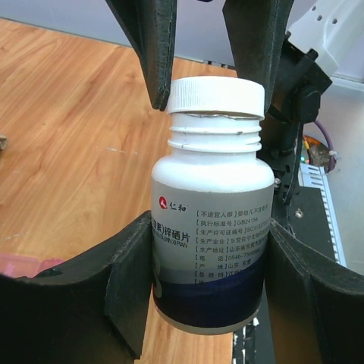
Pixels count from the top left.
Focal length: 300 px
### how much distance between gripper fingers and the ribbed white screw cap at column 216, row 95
about 7.0 cm

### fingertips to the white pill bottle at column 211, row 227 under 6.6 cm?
yes

